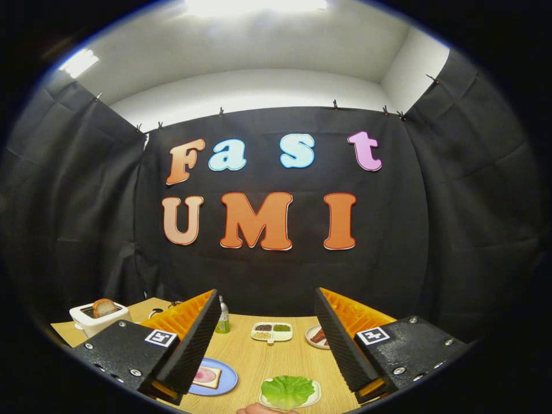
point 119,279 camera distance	832 millimetres.
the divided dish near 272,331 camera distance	584 millimetres.
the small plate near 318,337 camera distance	503 millimetres.
